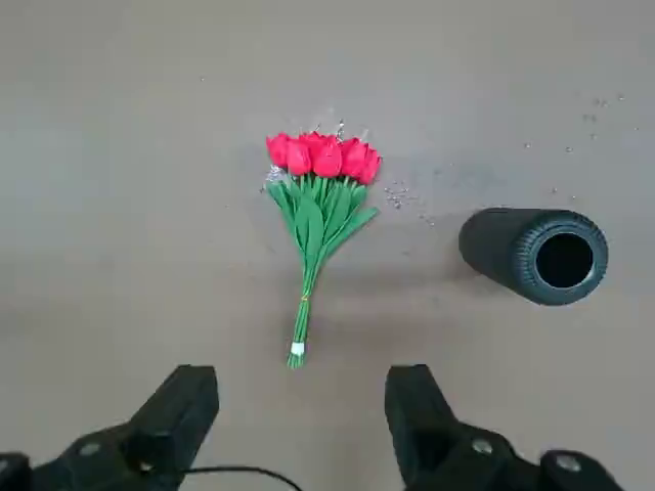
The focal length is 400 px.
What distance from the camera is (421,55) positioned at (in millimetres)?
540

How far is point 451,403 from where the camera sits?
597 millimetres

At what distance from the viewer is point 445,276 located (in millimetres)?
575

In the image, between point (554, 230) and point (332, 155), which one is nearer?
point (554, 230)

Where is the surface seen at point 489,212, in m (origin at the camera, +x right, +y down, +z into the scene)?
(0.211, -0.050, 0.525)

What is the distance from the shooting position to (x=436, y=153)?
555 mm

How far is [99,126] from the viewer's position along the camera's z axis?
0.57 meters

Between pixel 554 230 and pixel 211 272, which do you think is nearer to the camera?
pixel 554 230

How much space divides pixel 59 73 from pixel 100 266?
0.28m

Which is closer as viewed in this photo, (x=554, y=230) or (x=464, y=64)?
(x=554, y=230)

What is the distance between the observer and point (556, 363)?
1.916 feet

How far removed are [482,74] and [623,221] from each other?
0.29 meters

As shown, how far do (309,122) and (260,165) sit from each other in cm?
9.2

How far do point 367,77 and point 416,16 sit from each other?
0.10 metres

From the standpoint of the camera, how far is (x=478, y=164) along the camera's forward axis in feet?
1.82

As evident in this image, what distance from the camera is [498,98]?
1.780 feet

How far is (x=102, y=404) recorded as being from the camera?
61.8cm

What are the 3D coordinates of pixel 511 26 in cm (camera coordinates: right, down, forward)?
(24.4, -30.3, 53.1)

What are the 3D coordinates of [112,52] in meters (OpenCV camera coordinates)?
(-0.309, -0.279, 0.555)

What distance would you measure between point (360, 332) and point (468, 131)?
12.85 inches

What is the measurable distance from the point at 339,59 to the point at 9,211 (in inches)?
21.07
